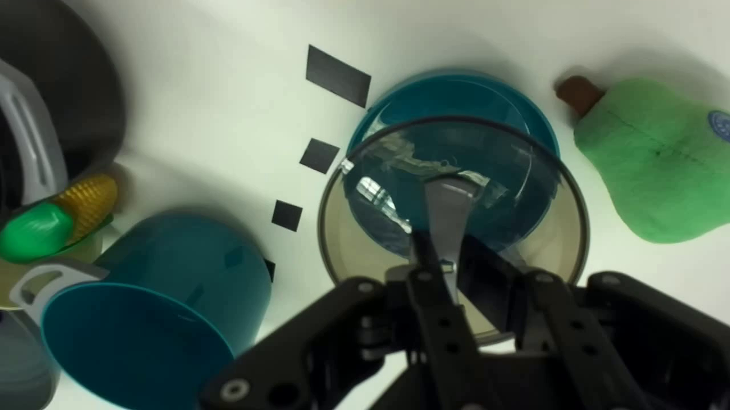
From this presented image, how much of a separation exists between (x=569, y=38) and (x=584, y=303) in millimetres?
149

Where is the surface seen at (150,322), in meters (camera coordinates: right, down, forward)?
(-0.163, 0.088, 0.316)

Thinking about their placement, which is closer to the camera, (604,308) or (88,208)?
(604,308)

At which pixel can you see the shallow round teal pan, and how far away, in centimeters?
(470, 97), 21.2 centimeters

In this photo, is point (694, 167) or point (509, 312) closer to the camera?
point (509, 312)

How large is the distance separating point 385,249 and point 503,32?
123 millimetres

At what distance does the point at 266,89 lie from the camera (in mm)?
236

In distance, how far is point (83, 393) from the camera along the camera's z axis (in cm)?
41.5

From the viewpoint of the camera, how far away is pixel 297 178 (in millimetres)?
264

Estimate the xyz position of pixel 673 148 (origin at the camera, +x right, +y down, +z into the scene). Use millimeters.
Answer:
(133, -25, 182)

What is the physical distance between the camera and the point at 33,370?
38.3 cm

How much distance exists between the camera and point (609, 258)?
273 mm

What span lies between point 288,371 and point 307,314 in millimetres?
21

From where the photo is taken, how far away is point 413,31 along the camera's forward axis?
0.697ft

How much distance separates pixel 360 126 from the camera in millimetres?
218

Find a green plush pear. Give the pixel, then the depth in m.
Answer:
(656, 164), 0.187 m

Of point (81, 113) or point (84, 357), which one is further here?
point (84, 357)

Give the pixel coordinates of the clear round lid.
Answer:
(508, 196)

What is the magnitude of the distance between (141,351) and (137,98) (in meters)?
0.180

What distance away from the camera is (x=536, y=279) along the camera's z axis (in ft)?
0.402

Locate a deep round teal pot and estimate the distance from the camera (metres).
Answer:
(214, 261), 0.254 metres
